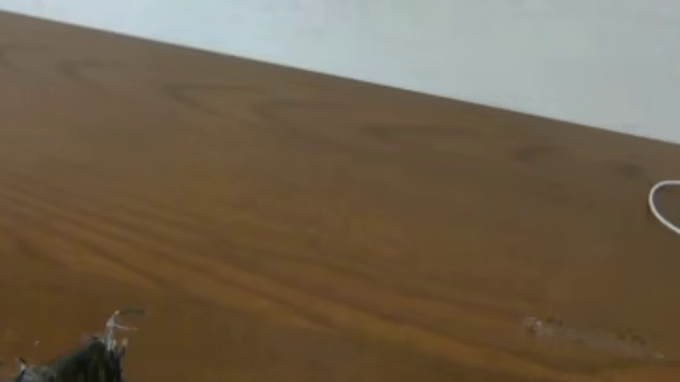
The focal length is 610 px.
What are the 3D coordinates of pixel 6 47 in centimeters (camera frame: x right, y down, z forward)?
(-33.4, -14.5, 64.6)

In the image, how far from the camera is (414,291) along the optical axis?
36.8cm

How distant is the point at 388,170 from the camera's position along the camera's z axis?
48.8cm

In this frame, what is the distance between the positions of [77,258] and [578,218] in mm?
343

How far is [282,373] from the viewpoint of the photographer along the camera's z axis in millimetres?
312

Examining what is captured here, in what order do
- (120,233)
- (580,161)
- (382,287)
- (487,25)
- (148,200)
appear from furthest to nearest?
(487,25)
(580,161)
(148,200)
(120,233)
(382,287)

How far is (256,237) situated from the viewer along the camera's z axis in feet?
1.331

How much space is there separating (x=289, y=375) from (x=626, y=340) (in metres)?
0.195

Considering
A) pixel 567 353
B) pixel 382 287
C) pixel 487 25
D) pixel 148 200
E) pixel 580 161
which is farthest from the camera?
pixel 487 25

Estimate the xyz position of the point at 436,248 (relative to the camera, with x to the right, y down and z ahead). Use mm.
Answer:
(66, 39, 403)

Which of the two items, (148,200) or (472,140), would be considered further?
(472,140)

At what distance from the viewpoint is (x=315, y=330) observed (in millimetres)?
338

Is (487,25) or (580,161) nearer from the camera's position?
(580,161)

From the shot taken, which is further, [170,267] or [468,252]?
[468,252]

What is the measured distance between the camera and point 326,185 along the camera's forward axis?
1.522 ft

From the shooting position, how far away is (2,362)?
12.29 inches

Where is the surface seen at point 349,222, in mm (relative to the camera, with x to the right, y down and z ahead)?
(8, 22, 423)

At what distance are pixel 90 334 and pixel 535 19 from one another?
0.450 m

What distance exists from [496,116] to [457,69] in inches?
2.43

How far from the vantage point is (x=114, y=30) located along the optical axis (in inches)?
27.60

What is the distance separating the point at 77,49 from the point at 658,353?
606mm

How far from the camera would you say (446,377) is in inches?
12.30

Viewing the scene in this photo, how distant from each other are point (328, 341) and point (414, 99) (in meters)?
0.337
